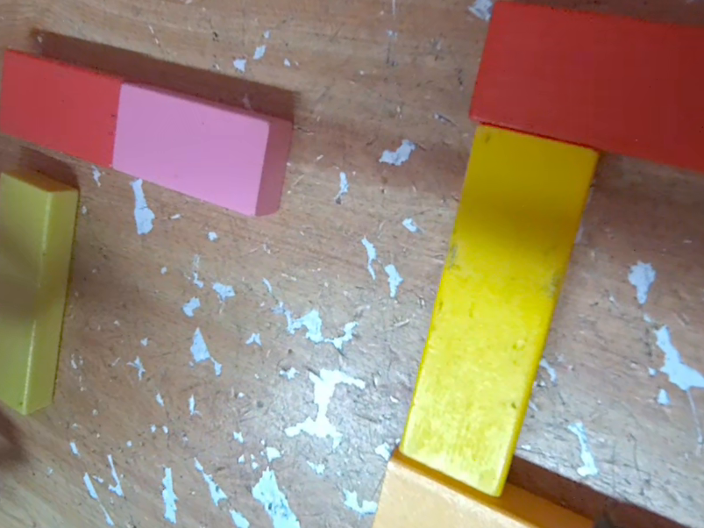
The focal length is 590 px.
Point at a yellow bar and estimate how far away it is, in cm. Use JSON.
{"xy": [530, 176], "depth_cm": 14.8}
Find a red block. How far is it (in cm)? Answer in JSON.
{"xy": [600, 81], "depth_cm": 13.9}
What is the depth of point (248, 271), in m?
0.205
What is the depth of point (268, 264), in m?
0.201
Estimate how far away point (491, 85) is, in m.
0.150
